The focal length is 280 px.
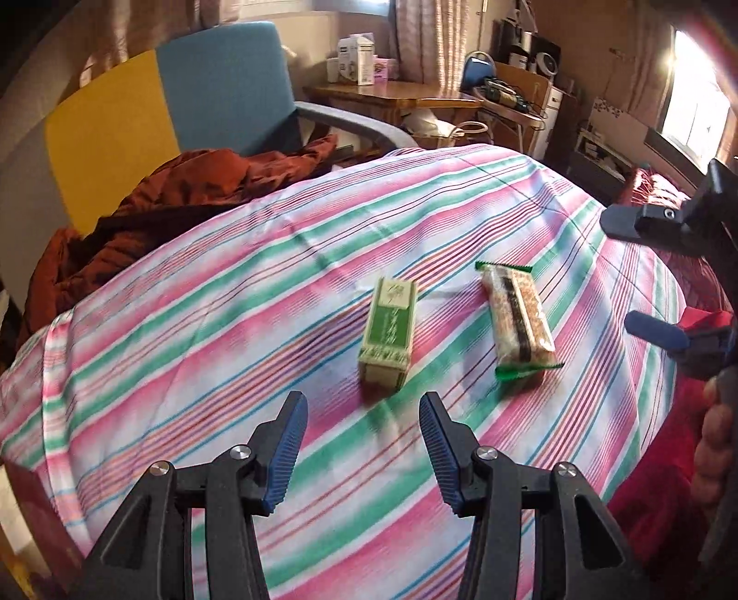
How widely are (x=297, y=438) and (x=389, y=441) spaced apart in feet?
0.262

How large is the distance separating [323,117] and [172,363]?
0.730 meters

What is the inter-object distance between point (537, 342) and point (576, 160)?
2503 millimetres

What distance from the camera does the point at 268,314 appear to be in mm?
219

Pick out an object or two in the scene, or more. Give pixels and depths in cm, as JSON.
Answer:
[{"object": "little green box", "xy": [388, 339], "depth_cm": 17.3}, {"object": "brown-red cloth", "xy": [152, 208], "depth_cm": 31.3}, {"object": "cracker pack", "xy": [519, 326], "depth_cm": 18.9}, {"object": "striped cloth", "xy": [231, 296], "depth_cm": 22.7}]

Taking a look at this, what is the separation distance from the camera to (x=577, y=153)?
1.492 meters

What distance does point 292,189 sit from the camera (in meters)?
0.329

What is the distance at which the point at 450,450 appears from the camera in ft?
0.261

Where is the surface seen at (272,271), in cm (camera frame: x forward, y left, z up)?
(24.5, 8.1, 4.6)

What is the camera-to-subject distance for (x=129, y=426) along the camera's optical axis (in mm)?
152

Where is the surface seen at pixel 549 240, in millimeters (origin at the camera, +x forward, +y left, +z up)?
(290, -235, 103)

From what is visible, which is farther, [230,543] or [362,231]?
[362,231]

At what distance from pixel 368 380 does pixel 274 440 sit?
10.3 centimetres

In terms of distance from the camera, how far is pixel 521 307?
200mm

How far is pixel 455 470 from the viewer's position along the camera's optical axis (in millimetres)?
71

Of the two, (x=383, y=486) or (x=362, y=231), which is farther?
(x=362, y=231)
